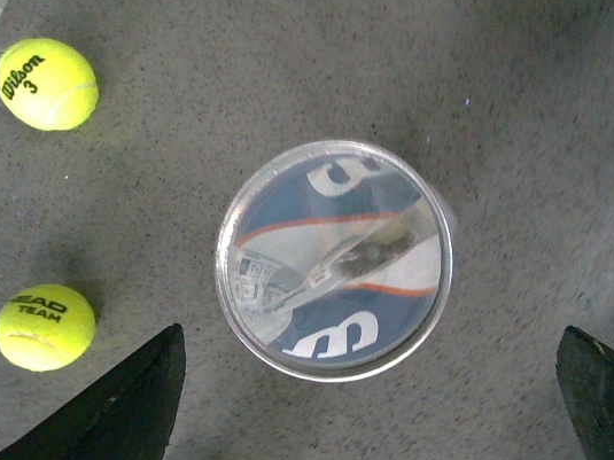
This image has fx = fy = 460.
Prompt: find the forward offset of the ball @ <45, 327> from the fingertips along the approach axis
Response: 7.0 in

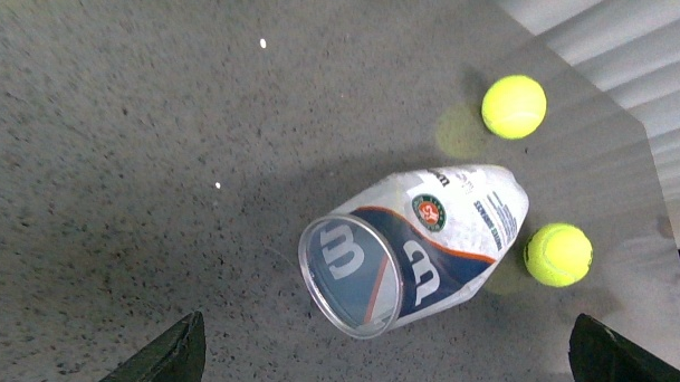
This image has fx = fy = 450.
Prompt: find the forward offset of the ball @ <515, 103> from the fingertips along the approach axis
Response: 15.5 in

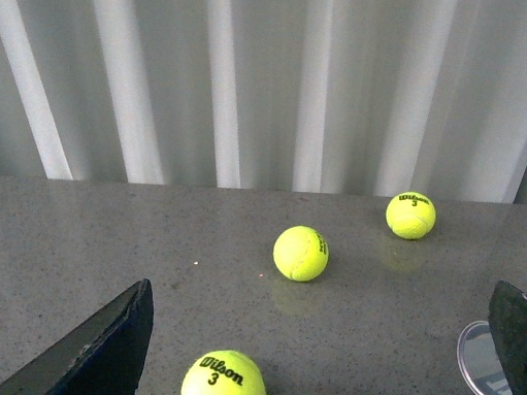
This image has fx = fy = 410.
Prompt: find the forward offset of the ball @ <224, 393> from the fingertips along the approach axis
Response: 4.8 in

